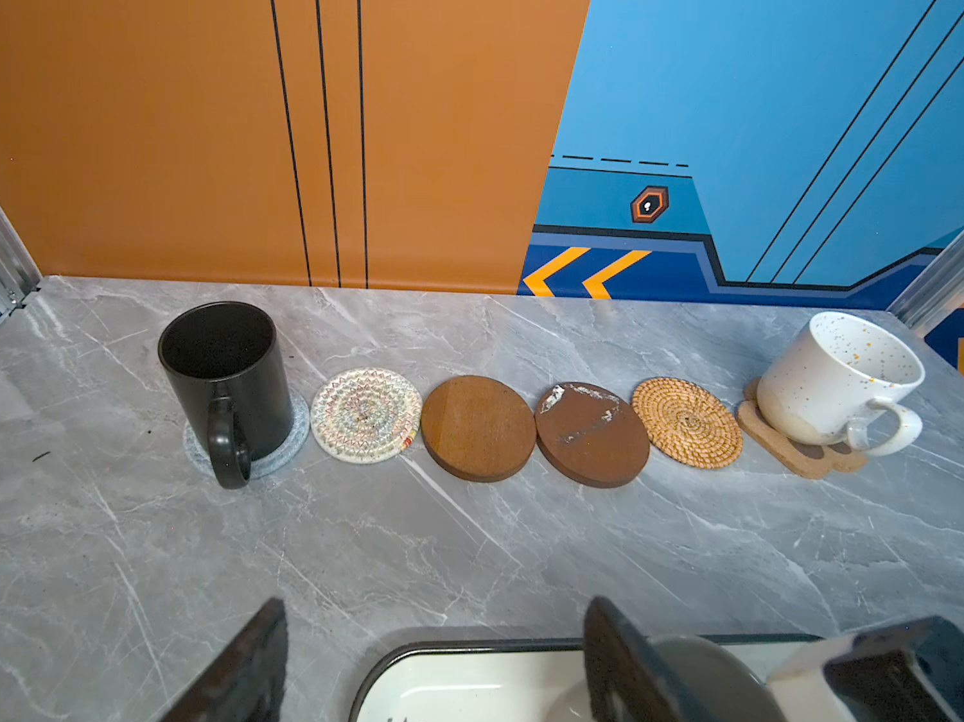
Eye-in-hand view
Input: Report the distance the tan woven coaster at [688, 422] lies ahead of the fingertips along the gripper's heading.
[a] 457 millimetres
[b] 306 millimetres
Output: [b] 306 millimetres
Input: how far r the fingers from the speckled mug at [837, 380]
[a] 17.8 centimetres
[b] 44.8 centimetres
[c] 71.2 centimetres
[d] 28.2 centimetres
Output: [b] 44.8 centimetres
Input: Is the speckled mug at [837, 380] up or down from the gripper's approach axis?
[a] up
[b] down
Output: [b] down
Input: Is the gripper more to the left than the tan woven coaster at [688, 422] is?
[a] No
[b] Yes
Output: [b] Yes
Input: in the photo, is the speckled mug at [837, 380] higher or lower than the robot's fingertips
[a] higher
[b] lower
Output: [a] higher
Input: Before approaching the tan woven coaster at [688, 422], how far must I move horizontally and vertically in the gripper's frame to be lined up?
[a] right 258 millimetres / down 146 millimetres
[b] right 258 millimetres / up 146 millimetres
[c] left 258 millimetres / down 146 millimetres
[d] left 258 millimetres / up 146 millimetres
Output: [a] right 258 millimetres / down 146 millimetres
